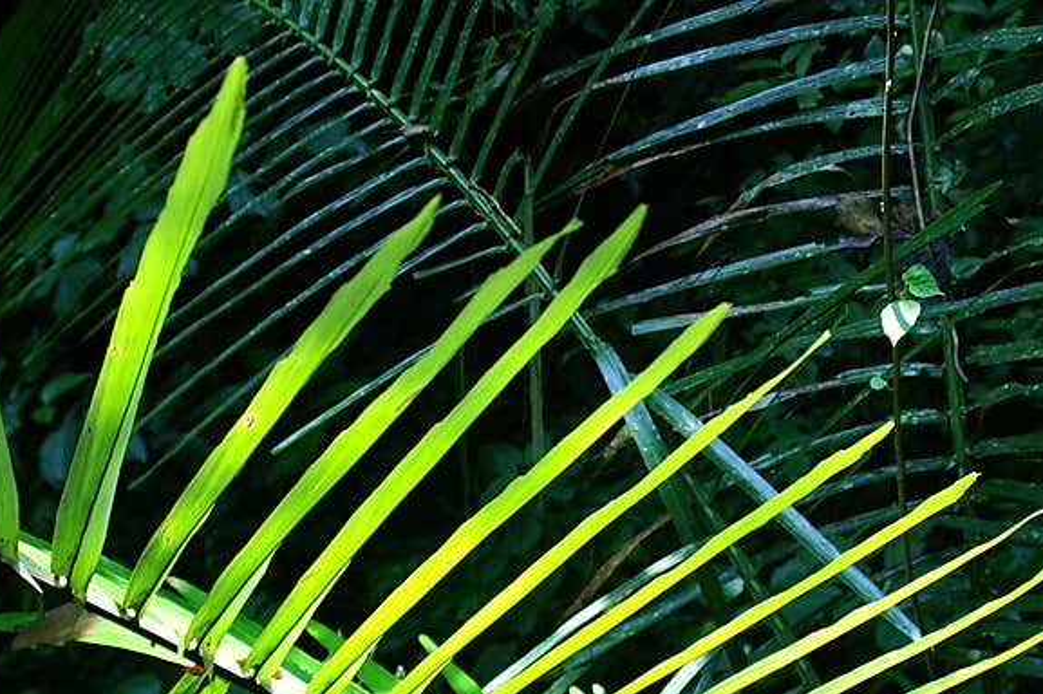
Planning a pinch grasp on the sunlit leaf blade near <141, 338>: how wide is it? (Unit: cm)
2.9 cm
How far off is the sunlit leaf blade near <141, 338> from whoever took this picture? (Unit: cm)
152.7 cm
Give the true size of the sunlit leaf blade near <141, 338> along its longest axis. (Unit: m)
0.370 m
